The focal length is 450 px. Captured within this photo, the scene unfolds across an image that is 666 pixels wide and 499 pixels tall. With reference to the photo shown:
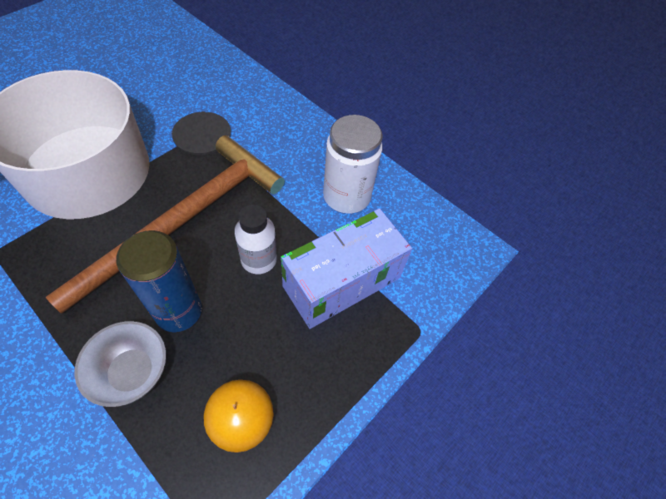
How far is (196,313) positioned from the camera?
0.501 metres

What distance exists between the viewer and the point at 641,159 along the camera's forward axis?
1567 millimetres

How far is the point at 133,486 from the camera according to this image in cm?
42.7

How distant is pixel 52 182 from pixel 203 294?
211mm

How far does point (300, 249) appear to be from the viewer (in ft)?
1.598

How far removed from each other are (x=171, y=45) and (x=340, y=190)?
446 millimetres

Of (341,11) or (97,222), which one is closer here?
(97,222)

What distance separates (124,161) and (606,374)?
1.208 m

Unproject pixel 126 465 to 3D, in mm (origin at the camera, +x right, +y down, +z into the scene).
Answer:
(-200, 209, 436)

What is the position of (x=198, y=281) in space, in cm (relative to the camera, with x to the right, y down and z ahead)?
(-16.2, 3.9, 54.1)

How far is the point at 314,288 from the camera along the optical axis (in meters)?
0.464

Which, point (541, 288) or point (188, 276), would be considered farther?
point (541, 288)

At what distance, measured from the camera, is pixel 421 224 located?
60.8 centimetres

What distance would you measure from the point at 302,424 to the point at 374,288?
0.171 metres

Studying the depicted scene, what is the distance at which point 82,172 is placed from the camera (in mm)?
514

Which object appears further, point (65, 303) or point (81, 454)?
point (65, 303)

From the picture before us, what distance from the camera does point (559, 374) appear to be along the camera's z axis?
3.752 ft
